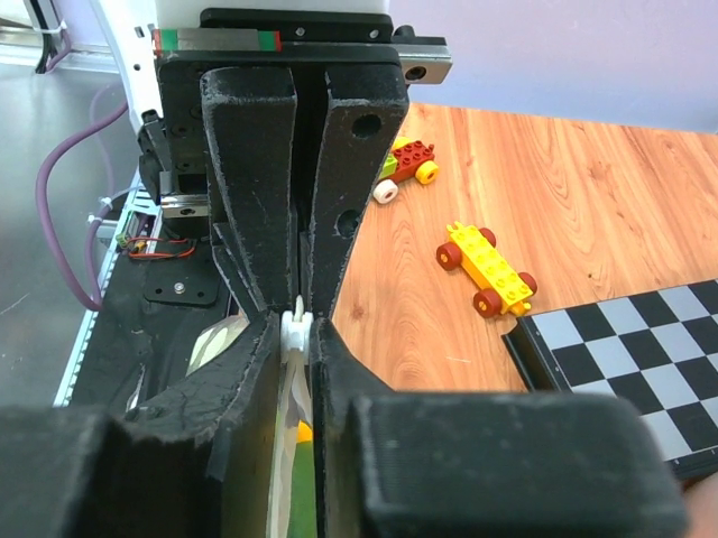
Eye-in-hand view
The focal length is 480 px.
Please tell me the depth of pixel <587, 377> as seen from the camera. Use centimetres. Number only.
43.2
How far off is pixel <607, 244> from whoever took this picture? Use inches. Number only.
22.8
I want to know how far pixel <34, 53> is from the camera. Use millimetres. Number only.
622
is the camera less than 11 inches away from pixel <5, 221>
No
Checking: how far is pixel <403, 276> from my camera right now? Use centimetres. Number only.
50.9
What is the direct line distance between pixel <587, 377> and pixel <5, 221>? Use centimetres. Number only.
58.1
